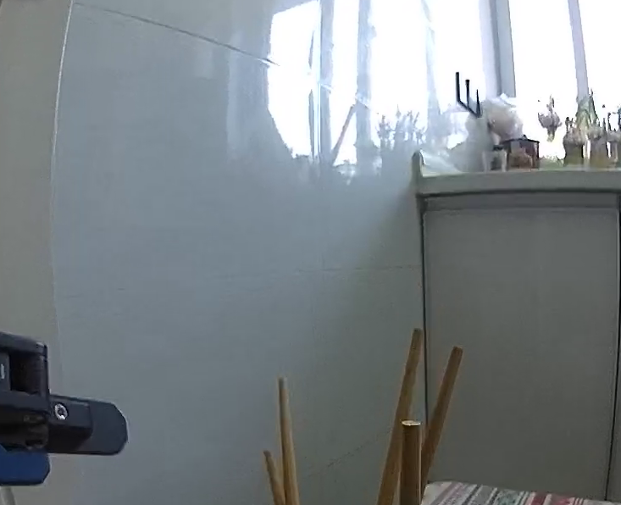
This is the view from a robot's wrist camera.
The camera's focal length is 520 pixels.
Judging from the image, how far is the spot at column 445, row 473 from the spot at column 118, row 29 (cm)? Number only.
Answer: 104.2
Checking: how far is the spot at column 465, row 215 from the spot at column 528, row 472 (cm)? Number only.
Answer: 54.9
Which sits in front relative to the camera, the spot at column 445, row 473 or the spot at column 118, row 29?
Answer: spot at column 118, row 29
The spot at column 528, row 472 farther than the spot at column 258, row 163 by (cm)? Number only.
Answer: 24.3
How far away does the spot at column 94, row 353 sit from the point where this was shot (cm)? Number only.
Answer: 47.2
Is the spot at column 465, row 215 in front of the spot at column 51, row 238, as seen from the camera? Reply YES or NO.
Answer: NO
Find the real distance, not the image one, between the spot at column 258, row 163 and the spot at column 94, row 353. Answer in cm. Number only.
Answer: 33.0
